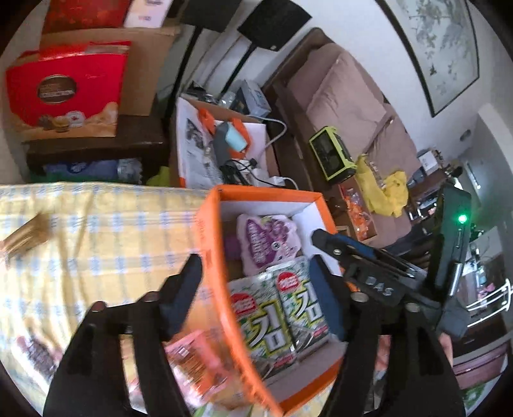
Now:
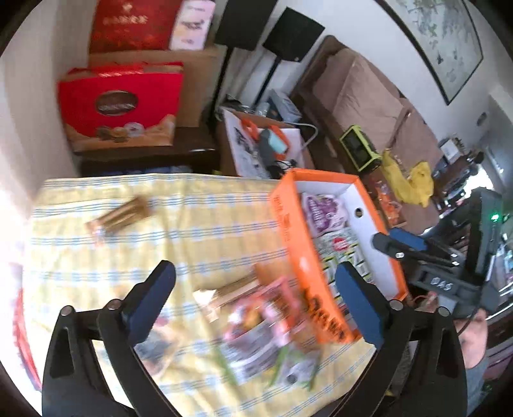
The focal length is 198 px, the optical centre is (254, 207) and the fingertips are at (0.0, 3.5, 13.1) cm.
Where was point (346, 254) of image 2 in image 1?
[294, 295]
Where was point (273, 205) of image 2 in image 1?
[198, 230]
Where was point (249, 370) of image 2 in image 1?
out of view
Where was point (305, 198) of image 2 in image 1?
[242, 222]
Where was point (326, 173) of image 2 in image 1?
[274, 191]
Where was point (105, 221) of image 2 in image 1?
[9, 243]
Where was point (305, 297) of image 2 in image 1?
[229, 353]
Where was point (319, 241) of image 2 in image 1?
[258, 280]
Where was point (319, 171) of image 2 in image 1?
[264, 186]
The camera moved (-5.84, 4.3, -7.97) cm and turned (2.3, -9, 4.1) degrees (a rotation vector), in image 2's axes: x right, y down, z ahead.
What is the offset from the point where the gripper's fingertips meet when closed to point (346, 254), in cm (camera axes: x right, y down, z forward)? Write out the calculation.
In image 1: (294, 295)
Lens distortion: noticeable, but triangulation still works here
With the camera's turn undone = (294, 295) rotated by (-2.3, 9, -4.1) degrees = (336, 305)
Shift in y = 305 - 254 = 51 px
Pixels from centre = 305 - 207 = 98 px
Depth = (focal length * move down - pixels from centre * move ahead) / shift = (198 * 4.3 - 98 * (-7.97)) / 51 = (851.4 - (-781.06)) / 51 = 1632.46 / 51 = 32.0 cm
Right of the camera ~ 16.4 cm
Down from the camera ~ 8.5 cm
Offset = (right, down, depth) - fingertips = (16.4, 8.5, 32.0) - (0.0, 3.5, 13.1) = (16.4, 5.0, 18.9) cm
Would closing now pinch that exact spot? no
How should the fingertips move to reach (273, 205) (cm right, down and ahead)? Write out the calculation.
In image 1: (198, 230)
Lens distortion: small
With the camera's turn undone = (198, 230) rotated by (-2.3, 9, -4.1) degrees = (232, 240)
Shift in x = 232 - 273 = -41 px
Pixels from centre = 232 - 254 = -22 px
Depth = (focal length * move right - pixels from centre * move ahead) / shift = (198 * (-5.84) - (-22) * (-7.97)) / (-41) = (-1156.32 - 175.34) / (-41) = -1331.66 / (-41) = 32.5 cm
Right of the camera = (x - centre x) * depth / focal length = (273 - 254) * 32.5 / 198 = 3.1 cm
Down from the camera = (y - centre y) * depth / focal length = (205 - 207) * 32.5 / 198 = -0.3 cm
Offset = (right, down, depth) - fingertips = (3.1, -0.3, 32.5) - (0.0, 3.5, 13.1) = (3.1, -3.8, 19.4) cm
Would closing now pinch that exact spot? no
